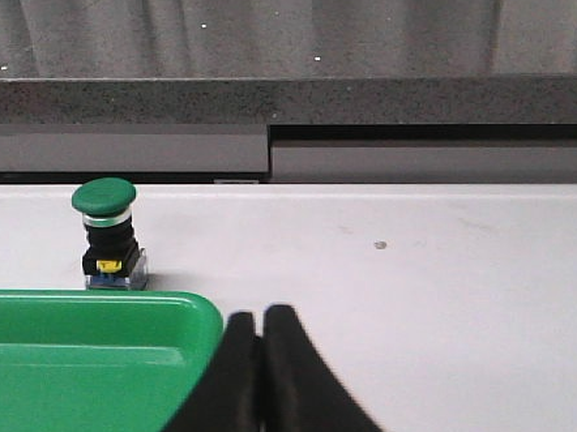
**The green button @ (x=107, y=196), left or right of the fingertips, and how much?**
3.6 inches left.

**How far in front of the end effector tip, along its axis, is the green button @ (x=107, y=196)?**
Approx. 10.2 inches.

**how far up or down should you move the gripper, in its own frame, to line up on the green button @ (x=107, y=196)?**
2.8 inches down.

